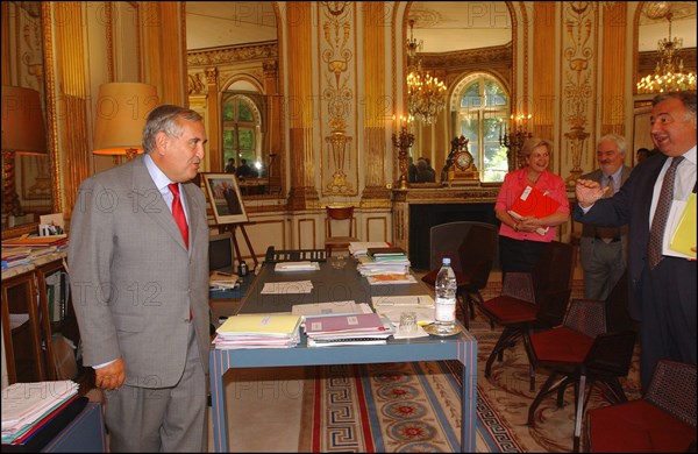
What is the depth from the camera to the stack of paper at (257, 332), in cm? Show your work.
Edge pixels: (216, 330), (299, 330)
Physical span across the view: about 31.1 cm
Apparent span = 299 - 216 = 83 px
Focal length: about 530 px
Distance from the camera = focal length * physical span / apparent span = 530 * 31.1 / 83 = 198.6 cm
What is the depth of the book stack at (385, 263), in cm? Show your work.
Edge pixels: (357, 266), (410, 265)
Physical span across the view: about 33.6 cm
Apparent span = sqrt((410 - 357)^2 + (266 - 265)^2) = 53 px
Distance from the camera = focal length * physical span / apparent span = 530 * 33.6 / 53 = 336.0 cm
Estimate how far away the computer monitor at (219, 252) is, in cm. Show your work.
Edge pixels: (220, 233), (222, 271)
Physical span across the view: about 33.6 cm
Apparent span = sqrt((222 - 220)^2 + (271 - 233)^2) = 38 px
Distance from the camera = focal length * physical span / apparent span = 530 * 33.6 / 38 = 468.6 cm
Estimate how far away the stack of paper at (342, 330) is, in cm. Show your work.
Edge pixels: (302, 330), (393, 327)
Physical span across the view: about 34.5 cm
Apparent span = sqrt((393 - 302)^2 + (330 - 327)^2) = 91 px
Distance from the camera = focal length * physical span / apparent span = 530 * 34.5 / 91 = 200.9 cm
